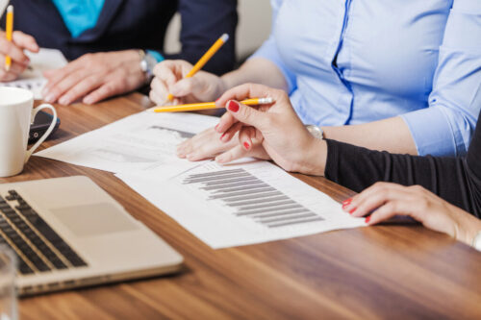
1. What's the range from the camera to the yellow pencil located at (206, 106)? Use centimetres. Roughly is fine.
116 centimetres.
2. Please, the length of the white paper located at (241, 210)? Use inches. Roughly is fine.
12 inches.
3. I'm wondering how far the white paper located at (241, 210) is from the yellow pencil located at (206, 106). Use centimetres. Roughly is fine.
21 centimetres.
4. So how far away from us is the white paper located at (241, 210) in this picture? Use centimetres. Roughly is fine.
101 centimetres.
